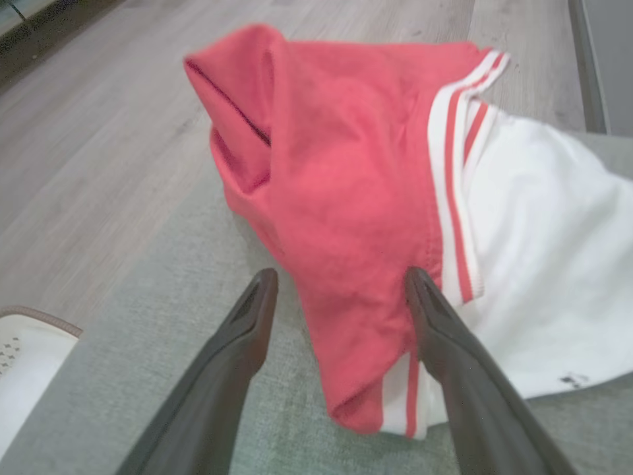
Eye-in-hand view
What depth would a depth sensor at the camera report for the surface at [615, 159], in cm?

About 18.1 centimetres

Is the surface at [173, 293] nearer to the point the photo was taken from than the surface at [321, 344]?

No

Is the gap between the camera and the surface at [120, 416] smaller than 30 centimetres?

Yes

